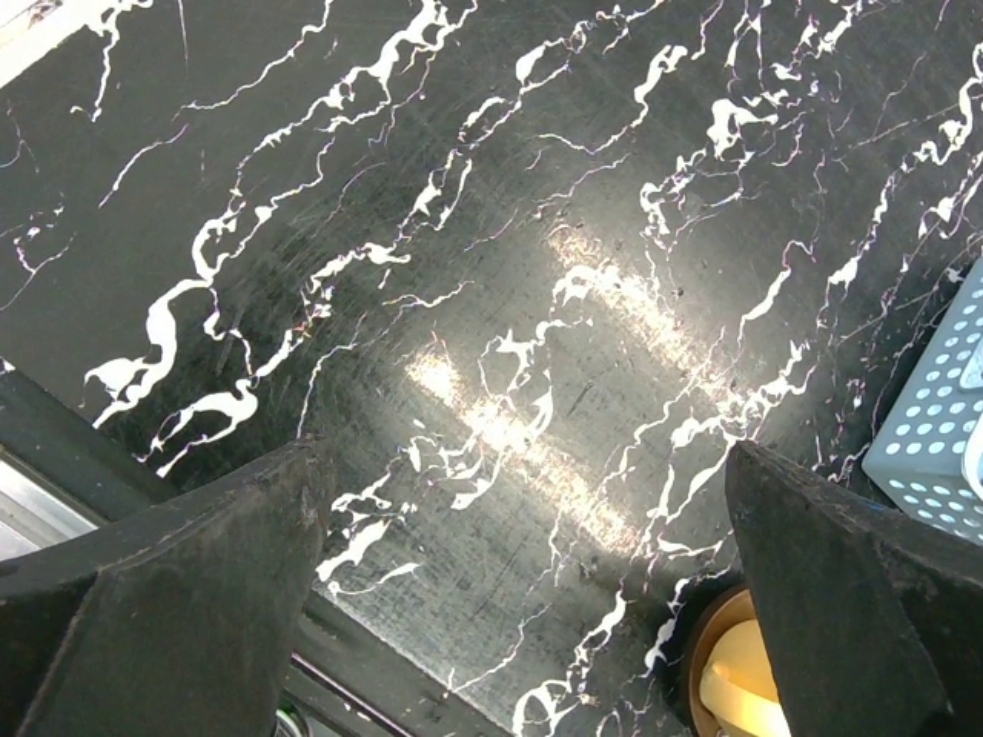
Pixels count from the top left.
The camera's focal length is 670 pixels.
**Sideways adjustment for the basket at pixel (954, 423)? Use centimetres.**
24.1 cm right

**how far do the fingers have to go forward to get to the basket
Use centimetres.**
13.8 cm

